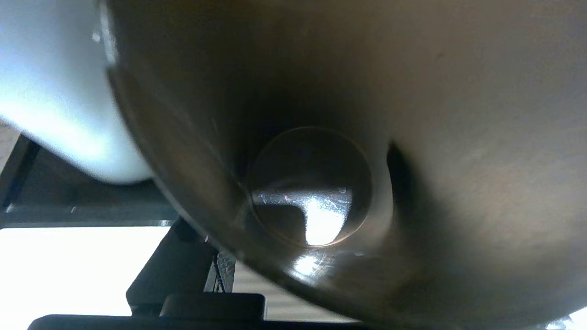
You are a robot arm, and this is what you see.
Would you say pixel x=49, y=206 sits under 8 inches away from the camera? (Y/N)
Y
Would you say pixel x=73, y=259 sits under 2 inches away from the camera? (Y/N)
N
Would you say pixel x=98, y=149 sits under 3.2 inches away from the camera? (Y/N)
N
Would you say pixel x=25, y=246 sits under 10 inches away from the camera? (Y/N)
Y
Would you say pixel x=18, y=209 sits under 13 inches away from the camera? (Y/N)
Y
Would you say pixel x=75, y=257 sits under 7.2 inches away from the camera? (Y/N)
Y
